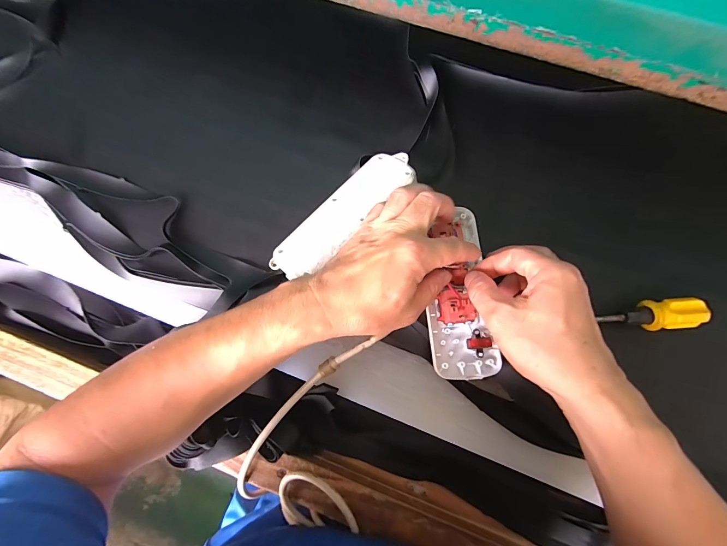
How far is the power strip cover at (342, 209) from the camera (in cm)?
31.1
